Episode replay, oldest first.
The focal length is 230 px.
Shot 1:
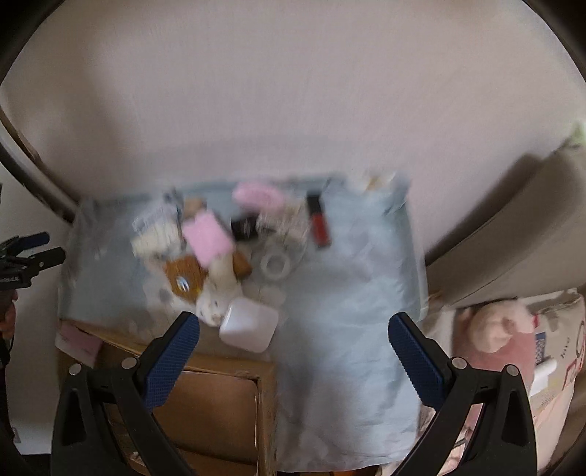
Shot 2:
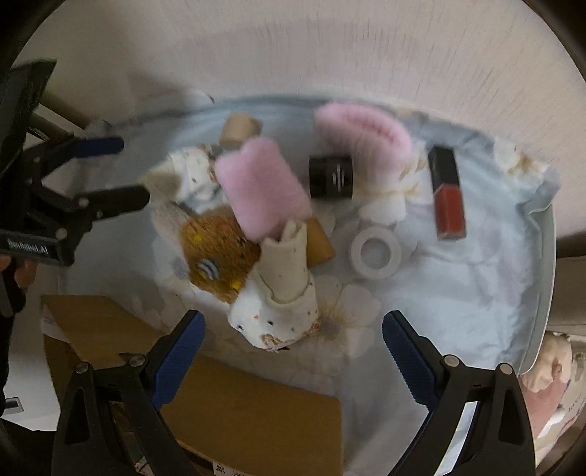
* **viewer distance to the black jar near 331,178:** 15.3cm.
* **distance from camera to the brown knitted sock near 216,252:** 15.2cm.
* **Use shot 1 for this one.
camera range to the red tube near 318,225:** 31.2cm.
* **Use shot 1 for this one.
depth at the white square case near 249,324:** 26.0cm.
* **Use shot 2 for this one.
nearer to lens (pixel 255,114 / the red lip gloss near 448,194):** The red lip gloss near 448,194.
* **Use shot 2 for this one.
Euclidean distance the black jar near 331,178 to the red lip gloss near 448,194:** 9.2cm.
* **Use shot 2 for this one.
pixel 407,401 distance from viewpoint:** 14.3cm.
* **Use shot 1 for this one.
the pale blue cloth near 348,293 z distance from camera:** 28.1cm.
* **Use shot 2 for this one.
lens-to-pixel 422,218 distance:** 15.7cm.
